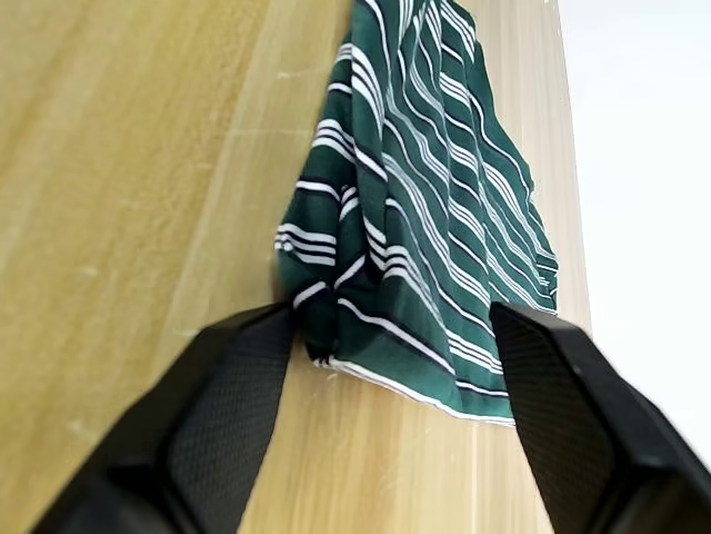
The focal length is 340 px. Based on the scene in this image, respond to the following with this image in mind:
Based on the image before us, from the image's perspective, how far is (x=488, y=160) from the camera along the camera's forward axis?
26.8 centimetres

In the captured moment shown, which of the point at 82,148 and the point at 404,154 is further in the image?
the point at 404,154

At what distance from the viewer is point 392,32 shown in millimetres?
159

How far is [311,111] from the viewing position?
13.0cm

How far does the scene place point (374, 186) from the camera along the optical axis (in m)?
0.12

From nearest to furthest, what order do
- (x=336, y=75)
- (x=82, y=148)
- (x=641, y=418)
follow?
(x=641, y=418) < (x=82, y=148) < (x=336, y=75)

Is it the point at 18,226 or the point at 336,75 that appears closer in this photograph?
the point at 18,226

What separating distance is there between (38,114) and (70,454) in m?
0.08

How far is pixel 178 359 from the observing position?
65 millimetres

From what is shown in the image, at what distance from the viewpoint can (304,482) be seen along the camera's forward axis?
11.2cm

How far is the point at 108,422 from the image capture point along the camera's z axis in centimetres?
8.2

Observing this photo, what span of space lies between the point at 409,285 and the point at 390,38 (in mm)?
124

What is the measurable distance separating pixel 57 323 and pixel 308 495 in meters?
0.09

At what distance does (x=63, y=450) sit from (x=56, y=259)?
4.4 centimetres

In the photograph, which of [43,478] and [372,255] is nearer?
[43,478]

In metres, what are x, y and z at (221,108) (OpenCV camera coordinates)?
(-0.044, -0.055, 0.105)

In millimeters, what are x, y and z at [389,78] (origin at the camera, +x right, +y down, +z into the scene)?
(12, -94, 153)

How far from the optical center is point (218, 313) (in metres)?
0.10

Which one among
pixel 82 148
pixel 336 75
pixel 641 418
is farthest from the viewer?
pixel 336 75

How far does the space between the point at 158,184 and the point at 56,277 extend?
0.03 meters

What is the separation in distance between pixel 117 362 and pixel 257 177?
66 millimetres

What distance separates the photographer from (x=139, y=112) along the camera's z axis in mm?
92

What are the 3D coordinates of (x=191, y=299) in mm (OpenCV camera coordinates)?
(-47, 4, 94)
